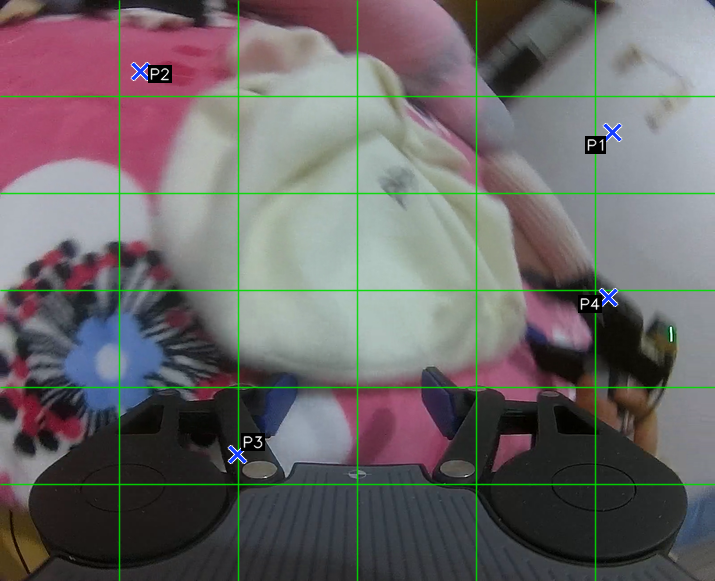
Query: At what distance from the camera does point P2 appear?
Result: 21.6 centimeters.
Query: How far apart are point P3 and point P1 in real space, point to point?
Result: 189.0 centimeters.
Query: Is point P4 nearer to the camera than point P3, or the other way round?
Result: Point P3.
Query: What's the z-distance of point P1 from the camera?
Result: 116.4 centimeters.
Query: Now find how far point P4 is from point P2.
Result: 47.6 centimeters.
